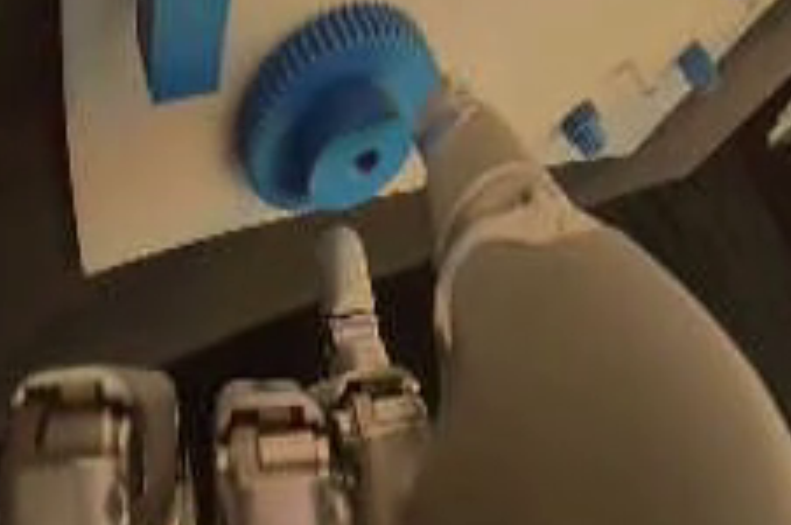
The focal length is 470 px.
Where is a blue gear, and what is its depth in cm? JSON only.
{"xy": [327, 117], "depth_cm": 11.4}
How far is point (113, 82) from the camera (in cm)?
8.0
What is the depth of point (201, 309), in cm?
18.9
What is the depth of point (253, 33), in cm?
9.6
